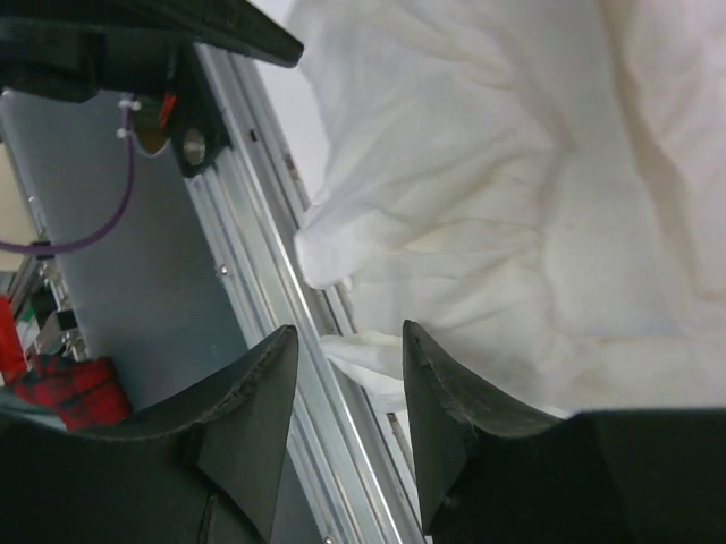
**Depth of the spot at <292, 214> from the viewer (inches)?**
12.8

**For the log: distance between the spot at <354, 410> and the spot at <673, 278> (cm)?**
21.5

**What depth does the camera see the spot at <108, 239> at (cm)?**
54.4

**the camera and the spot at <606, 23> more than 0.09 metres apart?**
Yes.

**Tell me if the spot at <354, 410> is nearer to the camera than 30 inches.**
Yes.

